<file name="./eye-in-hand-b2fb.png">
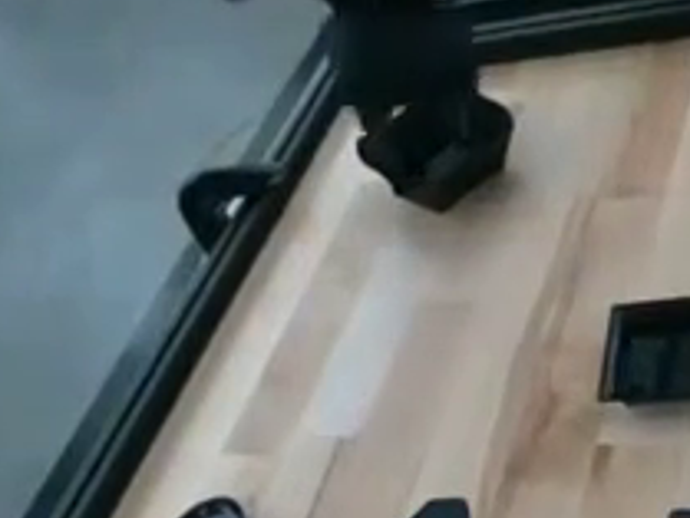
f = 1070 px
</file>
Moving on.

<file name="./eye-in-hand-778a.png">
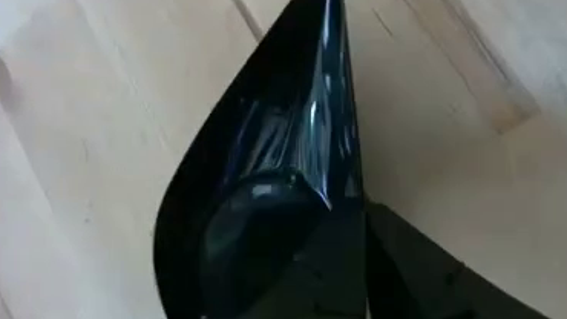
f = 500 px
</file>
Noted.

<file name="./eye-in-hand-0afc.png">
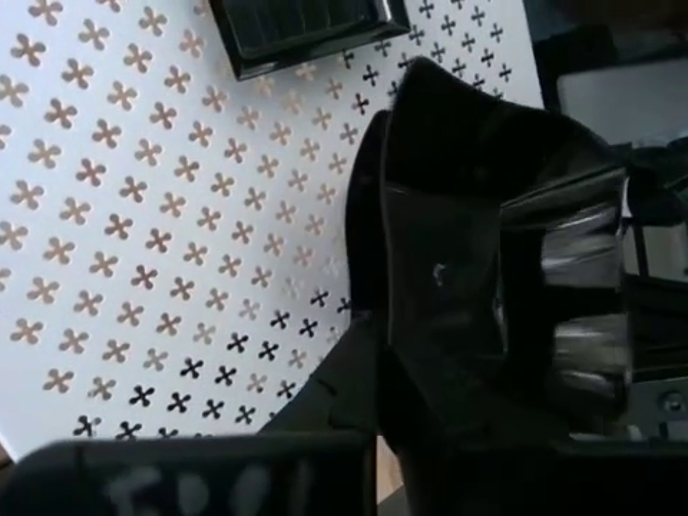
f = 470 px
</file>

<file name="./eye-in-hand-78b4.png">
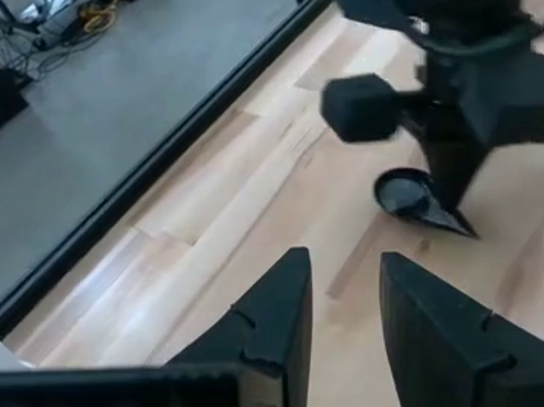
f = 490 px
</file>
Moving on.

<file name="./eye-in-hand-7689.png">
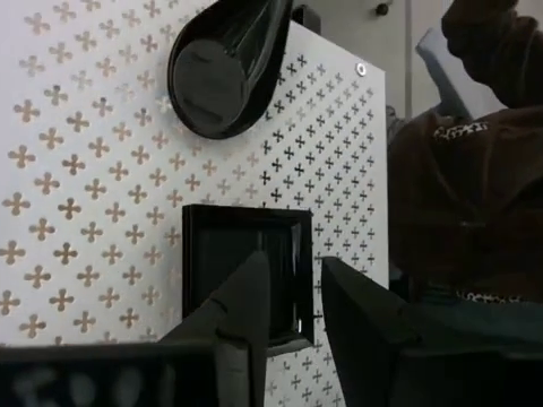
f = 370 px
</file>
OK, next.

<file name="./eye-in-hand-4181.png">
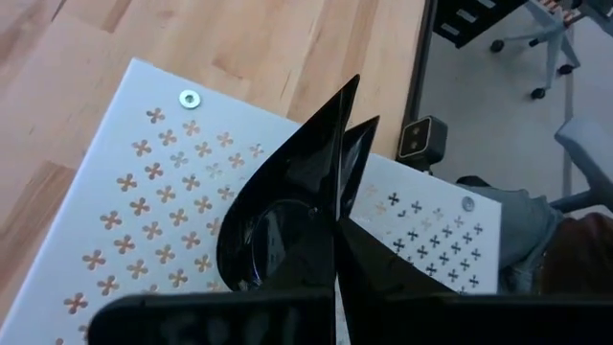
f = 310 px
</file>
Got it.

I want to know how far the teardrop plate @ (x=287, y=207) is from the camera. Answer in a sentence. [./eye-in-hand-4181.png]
In camera coordinates, the teardrop plate @ (x=287, y=207) has a depth of 11.8 cm.
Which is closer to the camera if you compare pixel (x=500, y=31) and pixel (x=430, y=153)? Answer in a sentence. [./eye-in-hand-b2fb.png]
Between pixel (x=430, y=153) and pixel (x=500, y=31), the nearer to the camera turns out to be pixel (x=430, y=153).
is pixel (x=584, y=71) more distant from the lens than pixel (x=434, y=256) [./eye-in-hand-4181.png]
yep
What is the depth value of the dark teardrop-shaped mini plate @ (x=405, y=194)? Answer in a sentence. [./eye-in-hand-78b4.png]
Measured from the camera, the dark teardrop-shaped mini plate @ (x=405, y=194) is 38.5 cm away.
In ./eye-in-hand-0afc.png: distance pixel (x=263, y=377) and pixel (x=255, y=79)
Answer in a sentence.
Pixel (x=263, y=377) and pixel (x=255, y=79) sit about 9.6 cm from each other.
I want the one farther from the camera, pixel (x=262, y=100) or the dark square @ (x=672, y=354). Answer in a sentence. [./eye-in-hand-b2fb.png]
When pixel (x=262, y=100) and the dark square @ (x=672, y=354) are compared by camera distance, the farther is pixel (x=262, y=100).
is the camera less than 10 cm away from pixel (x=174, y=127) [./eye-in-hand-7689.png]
nope
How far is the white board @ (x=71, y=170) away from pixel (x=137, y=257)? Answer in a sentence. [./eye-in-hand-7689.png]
The segment joining the white board @ (x=71, y=170) and pixel (x=137, y=257) has a length of 4.0 cm.
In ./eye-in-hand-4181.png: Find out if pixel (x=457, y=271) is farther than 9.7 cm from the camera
yep
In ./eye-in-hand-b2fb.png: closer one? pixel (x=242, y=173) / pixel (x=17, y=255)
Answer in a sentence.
Looking at pixel (x=242, y=173) and pixel (x=17, y=255), what sits nearer the lens is pixel (x=242, y=173).
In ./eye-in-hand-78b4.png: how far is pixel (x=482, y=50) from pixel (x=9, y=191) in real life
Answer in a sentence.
The estimated distance from pixel (x=482, y=50) to pixel (x=9, y=191) is 224.2 cm.
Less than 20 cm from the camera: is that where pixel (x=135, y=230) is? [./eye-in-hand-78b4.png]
nope
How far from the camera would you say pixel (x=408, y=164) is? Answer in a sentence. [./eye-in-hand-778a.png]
Seen from the camera, pixel (x=408, y=164) lies at a depth of 11.5 cm.
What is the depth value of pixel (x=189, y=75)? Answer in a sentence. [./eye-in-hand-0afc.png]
The distance from the camera to pixel (x=189, y=75) is 13.3 cm.
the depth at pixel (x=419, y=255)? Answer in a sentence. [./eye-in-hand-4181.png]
From the lens, pixel (x=419, y=255) is about 17.2 cm away.
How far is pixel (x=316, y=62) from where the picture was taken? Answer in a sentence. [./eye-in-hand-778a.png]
Pixel (x=316, y=62) lies at roughly 11.0 cm from the camera.
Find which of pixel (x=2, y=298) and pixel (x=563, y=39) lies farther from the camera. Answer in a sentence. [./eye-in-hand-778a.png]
Of pixel (x=2, y=298) and pixel (x=563, y=39), the one sitting further away is pixel (x=2, y=298).
